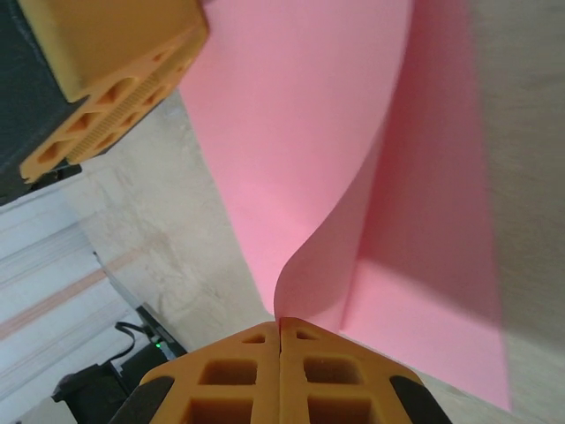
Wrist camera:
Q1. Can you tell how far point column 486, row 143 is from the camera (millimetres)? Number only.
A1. 61

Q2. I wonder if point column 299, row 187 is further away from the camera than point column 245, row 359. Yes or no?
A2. Yes.

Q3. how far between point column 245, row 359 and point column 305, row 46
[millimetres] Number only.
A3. 70

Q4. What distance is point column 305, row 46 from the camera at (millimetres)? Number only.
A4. 79

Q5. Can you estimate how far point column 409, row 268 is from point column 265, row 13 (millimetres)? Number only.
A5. 73

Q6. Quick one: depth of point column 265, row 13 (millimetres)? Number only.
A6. 83

